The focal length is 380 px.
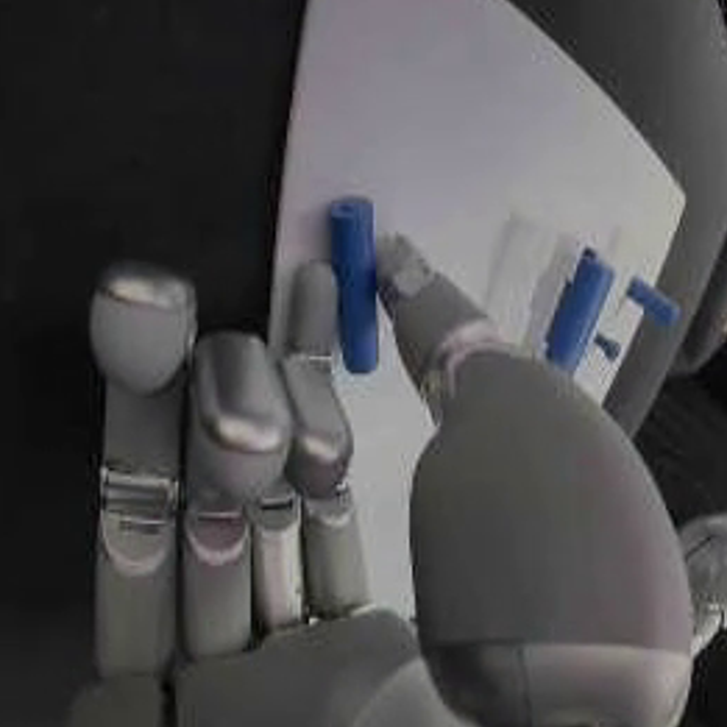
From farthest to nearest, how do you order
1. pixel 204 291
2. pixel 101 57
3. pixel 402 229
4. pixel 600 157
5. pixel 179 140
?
pixel 600 157 > pixel 402 229 > pixel 204 291 > pixel 179 140 > pixel 101 57

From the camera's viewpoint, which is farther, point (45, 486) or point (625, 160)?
point (625, 160)

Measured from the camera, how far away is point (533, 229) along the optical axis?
174 millimetres

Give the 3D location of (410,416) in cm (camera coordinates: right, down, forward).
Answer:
(2.4, 2.1, 18.7)

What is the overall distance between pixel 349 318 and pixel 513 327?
11.7 cm

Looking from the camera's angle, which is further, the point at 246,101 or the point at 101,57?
the point at 246,101

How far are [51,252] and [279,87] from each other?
0.244 ft

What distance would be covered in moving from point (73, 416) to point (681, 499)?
1.784 meters

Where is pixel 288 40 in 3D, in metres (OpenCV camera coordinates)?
(-0.021, -0.073, 0.091)

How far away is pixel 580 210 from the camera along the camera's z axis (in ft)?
0.617

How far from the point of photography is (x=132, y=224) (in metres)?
0.092

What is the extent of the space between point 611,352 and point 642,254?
82 mm

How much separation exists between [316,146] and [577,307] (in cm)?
14.8

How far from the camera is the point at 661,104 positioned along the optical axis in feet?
0.651

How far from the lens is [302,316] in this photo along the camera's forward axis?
0.380 feet

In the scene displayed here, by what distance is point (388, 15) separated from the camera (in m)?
0.099

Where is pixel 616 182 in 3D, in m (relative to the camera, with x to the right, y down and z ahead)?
(0.158, -0.094, 0.197)

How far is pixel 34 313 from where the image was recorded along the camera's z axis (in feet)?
0.281

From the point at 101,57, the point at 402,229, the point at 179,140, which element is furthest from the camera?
the point at 402,229

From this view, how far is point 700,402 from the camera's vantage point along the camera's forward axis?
5.758 feet

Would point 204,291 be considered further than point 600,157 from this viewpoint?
No

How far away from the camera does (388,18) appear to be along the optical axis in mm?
99

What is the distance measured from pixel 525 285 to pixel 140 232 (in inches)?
6.99
